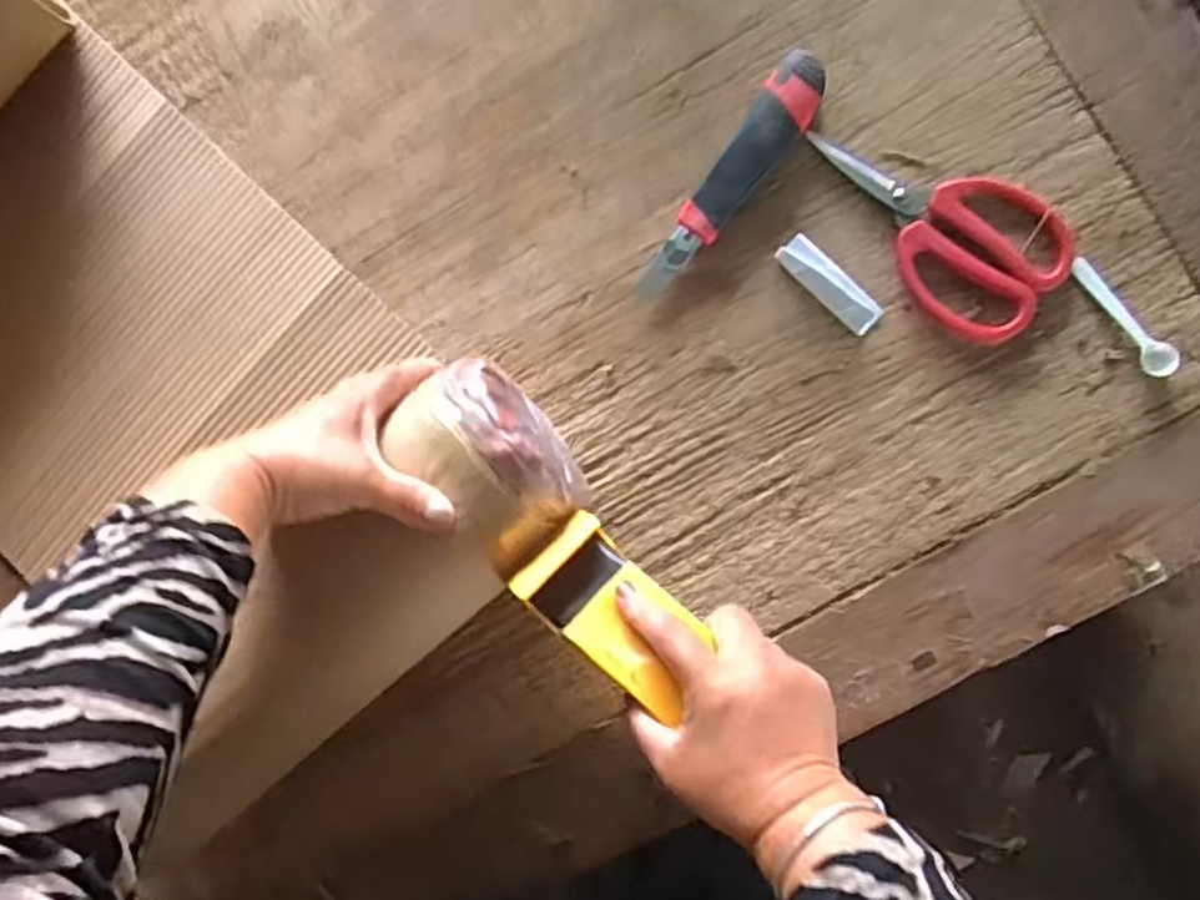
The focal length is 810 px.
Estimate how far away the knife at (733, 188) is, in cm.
54.8
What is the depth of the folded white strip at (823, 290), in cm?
54.4
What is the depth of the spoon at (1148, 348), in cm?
52.4
